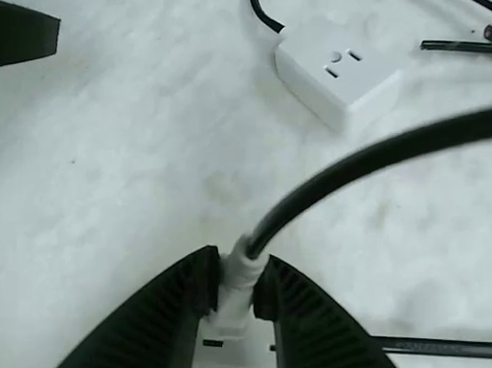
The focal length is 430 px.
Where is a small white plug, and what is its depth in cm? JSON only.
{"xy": [226, 323], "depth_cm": 13.5}
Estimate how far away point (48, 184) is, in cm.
20.1
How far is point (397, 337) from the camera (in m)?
0.149
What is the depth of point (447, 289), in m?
0.154
